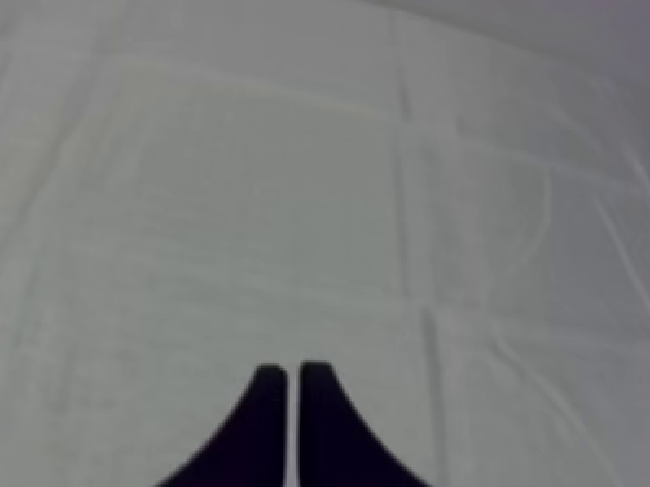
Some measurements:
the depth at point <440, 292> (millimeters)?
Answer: Roughly 367 millimeters.
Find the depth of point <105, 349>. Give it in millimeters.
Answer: Roughly 288 millimeters.
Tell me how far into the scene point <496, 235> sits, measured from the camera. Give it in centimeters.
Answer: Roughly 41.3 centimeters.
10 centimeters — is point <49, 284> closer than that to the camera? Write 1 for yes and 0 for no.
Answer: 0
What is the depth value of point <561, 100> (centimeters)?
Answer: Roughly 57.2 centimeters.
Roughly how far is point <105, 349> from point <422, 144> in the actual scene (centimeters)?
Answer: Roughly 28.0 centimeters.
